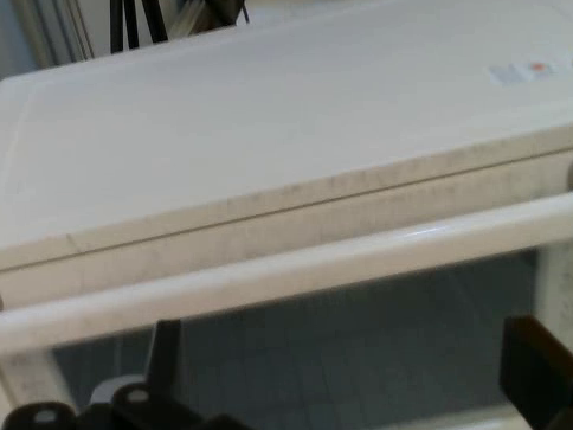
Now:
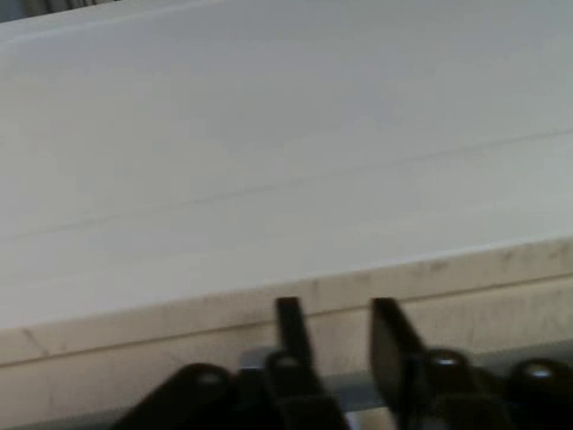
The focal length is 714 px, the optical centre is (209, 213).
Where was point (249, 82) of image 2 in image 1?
[204, 100]
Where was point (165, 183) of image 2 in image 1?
[148, 159]
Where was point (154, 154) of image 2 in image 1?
[141, 144]
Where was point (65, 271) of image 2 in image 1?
[88, 207]
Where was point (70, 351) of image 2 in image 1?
[93, 248]
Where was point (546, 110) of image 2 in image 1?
[378, 105]
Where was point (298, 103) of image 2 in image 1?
[234, 111]
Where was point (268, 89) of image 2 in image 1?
[215, 104]
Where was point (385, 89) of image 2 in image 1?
[288, 99]
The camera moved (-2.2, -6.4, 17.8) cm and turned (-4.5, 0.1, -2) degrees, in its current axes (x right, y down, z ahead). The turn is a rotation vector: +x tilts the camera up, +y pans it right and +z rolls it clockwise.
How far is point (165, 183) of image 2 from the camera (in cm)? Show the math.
Match in image 1: (148, 159)
Lens distortion: small
Corrected for the turn = (148, 159) rotated by (4.5, -0.1, 2) degrees = (149, 100)
Shift in y = 100 - 183 = -83 px
Pixels from centre = 100 - 213 = -113 px
Depth = (focal length * move down - pixels from centre * move ahead) / shift = (714 * (-6.4) - (-113) * 17.8) / (-83) = (-4569.6 - (-2011.4)) / (-83) = -2558.2 / (-83) = 30.8 cm
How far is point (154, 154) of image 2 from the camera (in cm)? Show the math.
Match in image 1: (141, 144)
Lens distortion: small
Corrected for the turn = (141, 144) rotated by (4.5, -0.1, 2) degrees = (142, 84)
Shift in y = 84 - 154 = -70 px
Pixels from centre = 84 - 213 = -129 px
Depth = (focal length * move down - pixels from centre * move ahead) / shift = (714 * (-6.4) - (-129) * 17.8) / (-70) = (-4569.6 - (-2296.2)) / (-70) = -2273.4 / (-70) = 32.5 cm
